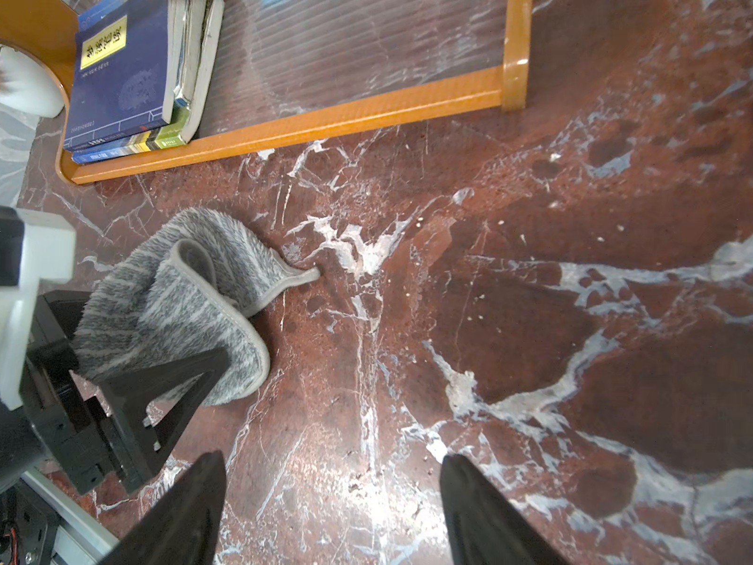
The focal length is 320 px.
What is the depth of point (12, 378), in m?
0.16
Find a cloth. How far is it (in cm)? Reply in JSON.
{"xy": [182, 273], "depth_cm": 22.2}
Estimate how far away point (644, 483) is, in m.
0.14
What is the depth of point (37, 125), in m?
0.56
